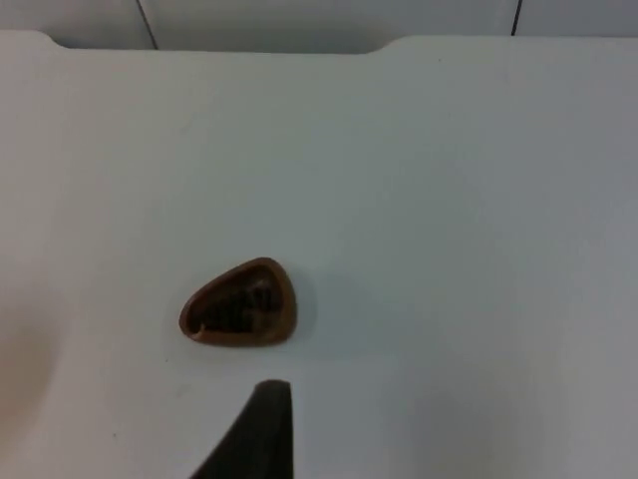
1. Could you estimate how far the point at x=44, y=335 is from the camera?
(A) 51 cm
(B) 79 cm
(A) 51 cm
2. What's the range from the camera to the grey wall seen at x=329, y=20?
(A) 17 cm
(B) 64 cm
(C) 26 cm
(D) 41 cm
(B) 64 cm
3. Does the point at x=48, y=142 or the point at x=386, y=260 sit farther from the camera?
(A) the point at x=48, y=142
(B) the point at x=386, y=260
(A) the point at x=48, y=142
